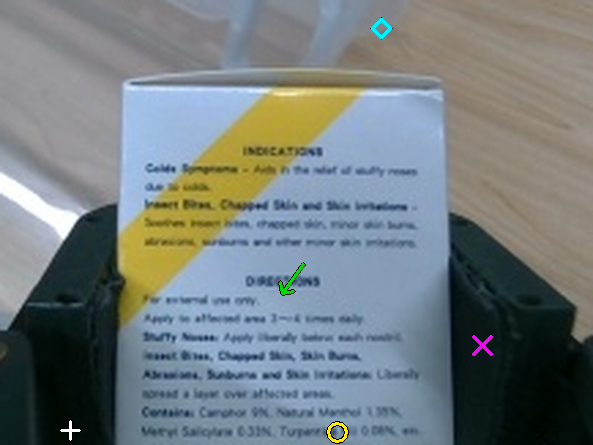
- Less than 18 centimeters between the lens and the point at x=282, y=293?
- Yes
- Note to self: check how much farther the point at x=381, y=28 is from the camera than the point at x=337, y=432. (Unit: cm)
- 26.9 centimeters
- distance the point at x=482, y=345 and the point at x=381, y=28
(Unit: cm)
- 30.1 centimeters
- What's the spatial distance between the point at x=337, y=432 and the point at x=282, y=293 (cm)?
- 2.0 centimeters
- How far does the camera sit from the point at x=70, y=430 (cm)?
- 7.2 centimeters
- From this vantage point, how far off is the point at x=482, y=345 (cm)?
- 7.8 centimeters
